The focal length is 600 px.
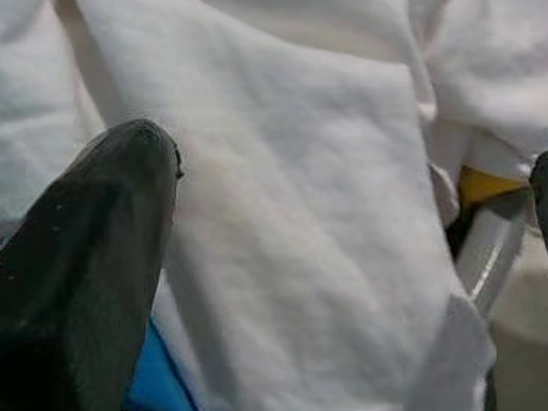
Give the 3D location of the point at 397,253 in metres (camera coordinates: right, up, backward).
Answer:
(0.026, -0.010, -0.123)

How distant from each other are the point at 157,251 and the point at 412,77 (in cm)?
7.4

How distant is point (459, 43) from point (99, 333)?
119mm

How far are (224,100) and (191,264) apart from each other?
0.034 metres

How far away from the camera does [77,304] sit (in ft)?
0.216

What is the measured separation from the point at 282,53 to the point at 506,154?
87 mm

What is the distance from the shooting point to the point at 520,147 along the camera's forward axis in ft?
0.544

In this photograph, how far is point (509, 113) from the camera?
0.514 feet

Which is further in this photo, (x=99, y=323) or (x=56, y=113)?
(x=56, y=113)

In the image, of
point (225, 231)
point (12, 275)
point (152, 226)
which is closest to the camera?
point (12, 275)

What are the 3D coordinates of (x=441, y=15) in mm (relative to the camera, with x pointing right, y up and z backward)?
(44, 49, -148)

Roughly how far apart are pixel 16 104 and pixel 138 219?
2.07 inches

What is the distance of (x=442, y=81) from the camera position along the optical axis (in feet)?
0.505

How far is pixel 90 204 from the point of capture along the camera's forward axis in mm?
75

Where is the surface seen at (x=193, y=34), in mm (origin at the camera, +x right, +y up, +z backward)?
(-17, 37, -125)

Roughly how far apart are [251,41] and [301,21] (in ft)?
0.046

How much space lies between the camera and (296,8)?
0.130 meters

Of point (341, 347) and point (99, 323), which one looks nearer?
point (99, 323)

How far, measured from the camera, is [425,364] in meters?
0.125

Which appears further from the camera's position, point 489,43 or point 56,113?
point 489,43

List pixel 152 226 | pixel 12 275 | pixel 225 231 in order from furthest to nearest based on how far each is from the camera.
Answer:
pixel 225 231 → pixel 152 226 → pixel 12 275

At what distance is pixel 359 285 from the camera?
12.2 centimetres

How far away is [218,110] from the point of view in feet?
0.404
